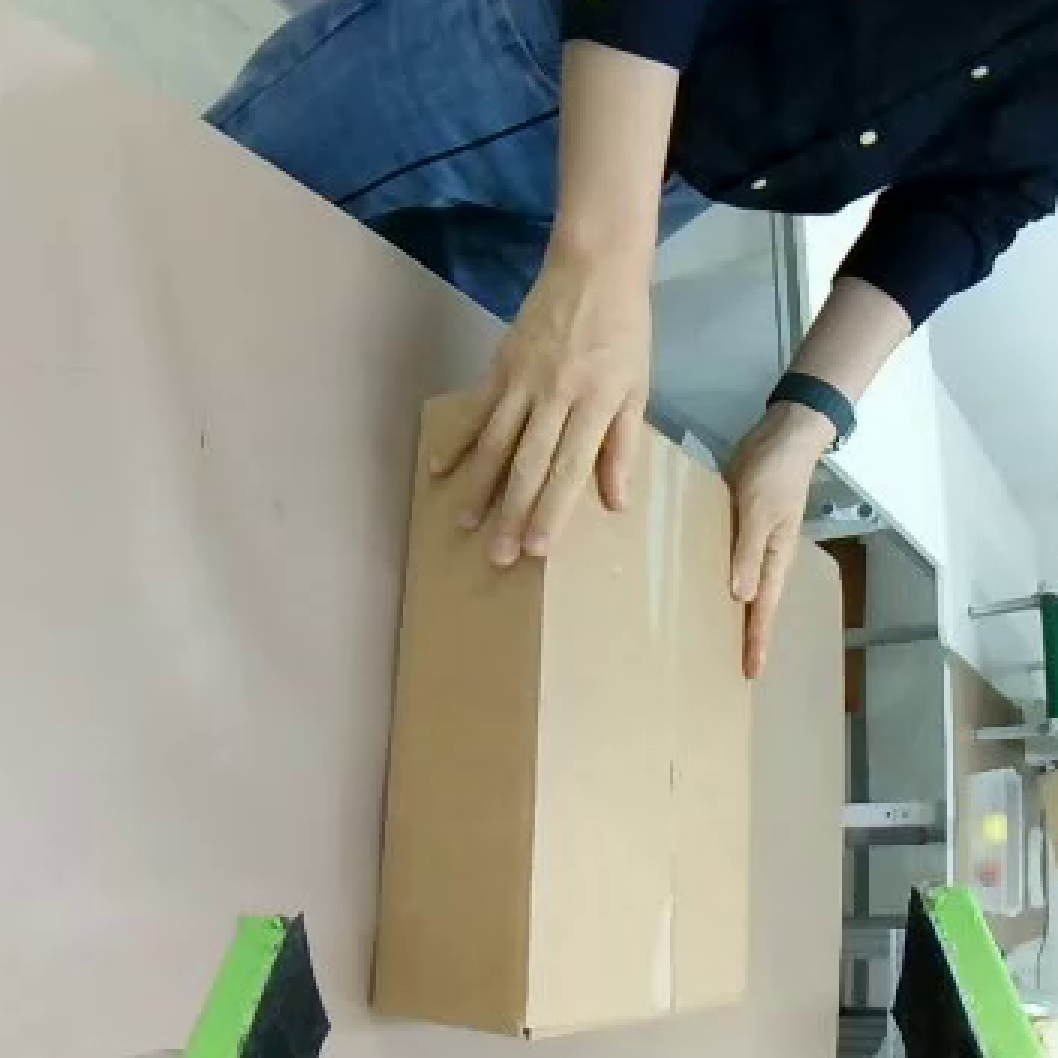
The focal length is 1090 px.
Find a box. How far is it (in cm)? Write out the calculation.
Position in the image: (569, 788)
Endpoints: (556, 1031), (595, 495)
Size in the image = √((595 - 556)² + (1031 - 495)²) = 537 px
Physical size ≈ 28.4 cm
Depth = focal length · physical size / size in the image = 1090 · 28.4 / 537 = 57.6 cm
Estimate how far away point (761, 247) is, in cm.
207.2
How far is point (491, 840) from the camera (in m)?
0.531
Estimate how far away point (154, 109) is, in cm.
49.7
